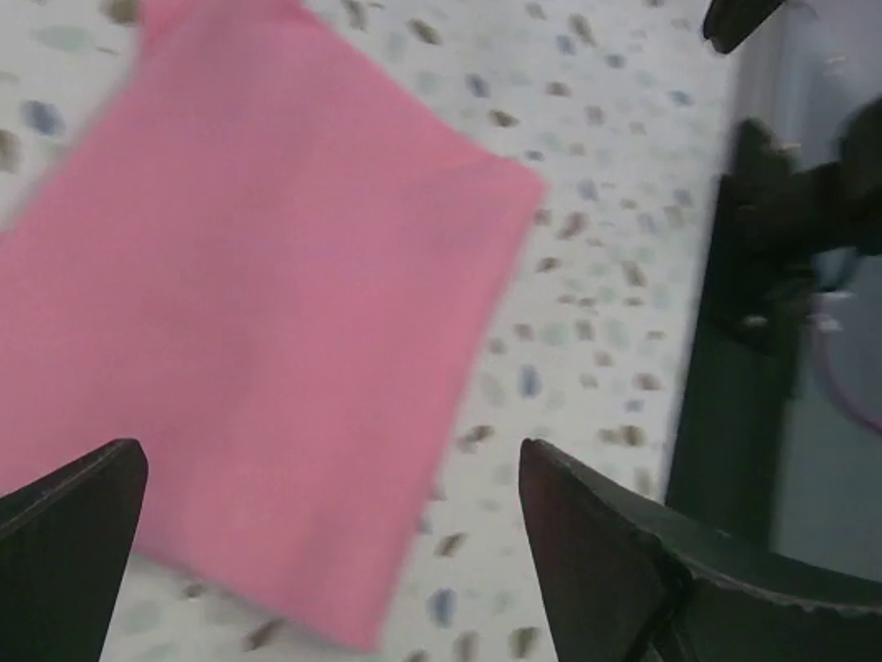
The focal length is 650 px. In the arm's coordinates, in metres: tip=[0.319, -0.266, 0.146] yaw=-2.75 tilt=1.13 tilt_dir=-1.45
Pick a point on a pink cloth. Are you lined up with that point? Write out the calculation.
Pink cloth: pixel (251, 283)
Going straight down, the gripper lands at: (166, 468)
Gap right in the image ≈ 0.032 m
Gap up in the image ≈ 0.086 m
Image right, in the arm's axes = (cos(yaw), sin(yaw)) = (cos(-2.75), sin(-2.75)) = (-0.924, -0.382)
Image up, in the arm's axes = (-sin(yaw), cos(yaw)) = (0.382, -0.924)
Move = gap right · image right + gap up · image up = 0.032 · (-0.924, -0.382) + 0.086 · (0.382, -0.924) = (0.003, -0.092) m
Goal = tip + move = (0.319, -0.266) + (0.003, -0.092) = (0.322, -0.358) m
Distance to move = √(0.003² + (-0.092)²) = 0.092 m
Lined up (within 0.02 m)? 0.092 ≥ 0.02, so no
